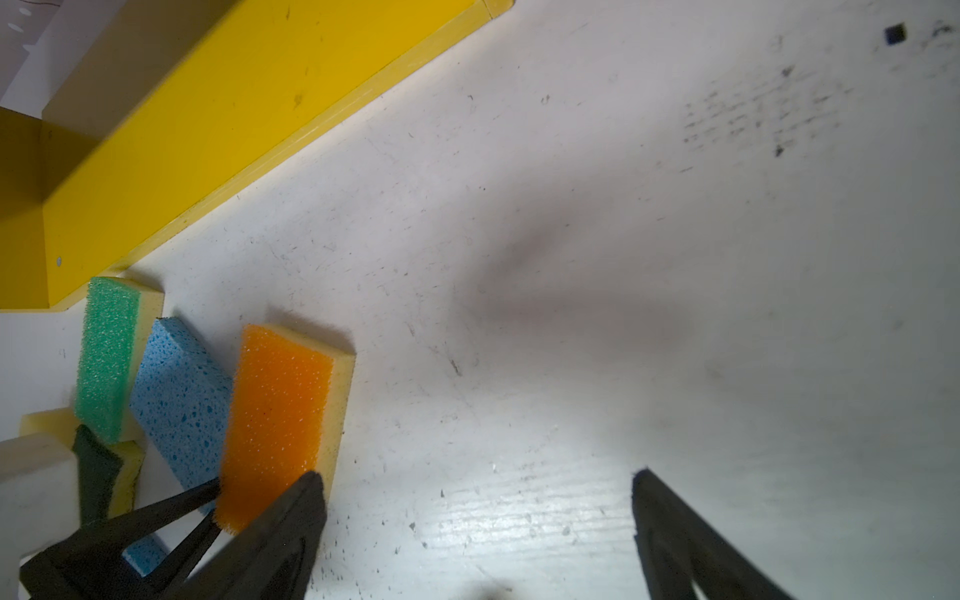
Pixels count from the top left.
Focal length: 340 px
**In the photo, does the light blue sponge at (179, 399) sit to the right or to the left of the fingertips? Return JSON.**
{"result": "left"}

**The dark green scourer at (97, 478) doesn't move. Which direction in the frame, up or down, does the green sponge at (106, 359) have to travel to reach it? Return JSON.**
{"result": "down"}

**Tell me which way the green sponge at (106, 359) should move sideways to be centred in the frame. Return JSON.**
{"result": "right"}

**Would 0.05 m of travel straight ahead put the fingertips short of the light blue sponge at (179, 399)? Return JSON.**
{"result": true}

